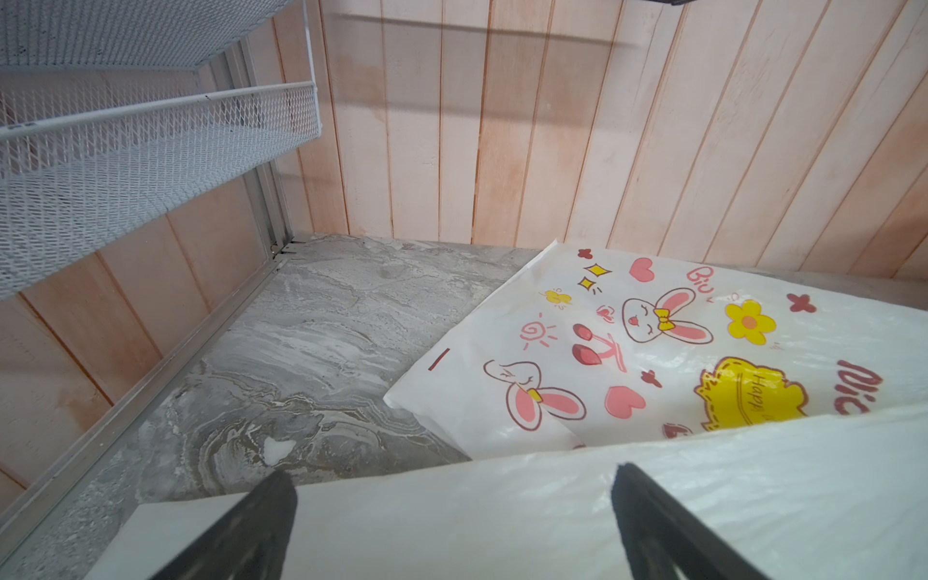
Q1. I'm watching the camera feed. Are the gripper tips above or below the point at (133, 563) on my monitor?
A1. above

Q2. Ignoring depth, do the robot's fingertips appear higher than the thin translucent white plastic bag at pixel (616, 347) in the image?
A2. no

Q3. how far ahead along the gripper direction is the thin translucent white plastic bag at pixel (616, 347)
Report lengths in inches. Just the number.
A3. 7

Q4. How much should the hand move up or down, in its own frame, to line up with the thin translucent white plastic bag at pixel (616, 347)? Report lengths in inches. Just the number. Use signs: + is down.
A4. 3

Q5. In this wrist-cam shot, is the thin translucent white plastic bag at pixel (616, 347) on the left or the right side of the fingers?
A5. right

